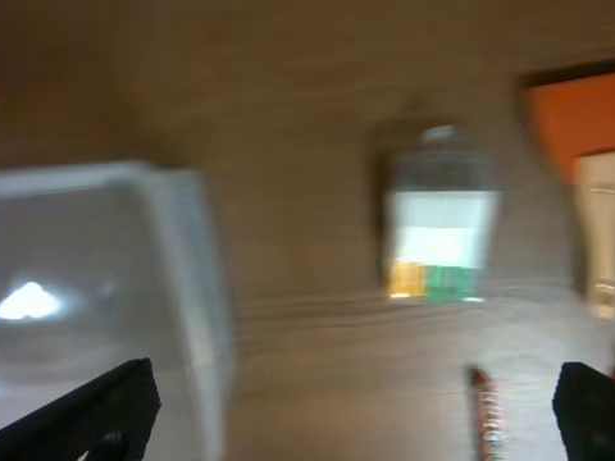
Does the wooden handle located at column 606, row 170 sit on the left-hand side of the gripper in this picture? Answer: no
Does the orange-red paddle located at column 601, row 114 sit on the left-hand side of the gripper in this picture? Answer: no
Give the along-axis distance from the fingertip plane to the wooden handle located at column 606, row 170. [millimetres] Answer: 217
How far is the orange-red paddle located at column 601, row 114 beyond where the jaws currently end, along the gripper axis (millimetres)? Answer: 233
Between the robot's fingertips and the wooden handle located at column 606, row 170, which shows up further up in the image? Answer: the wooden handle located at column 606, row 170
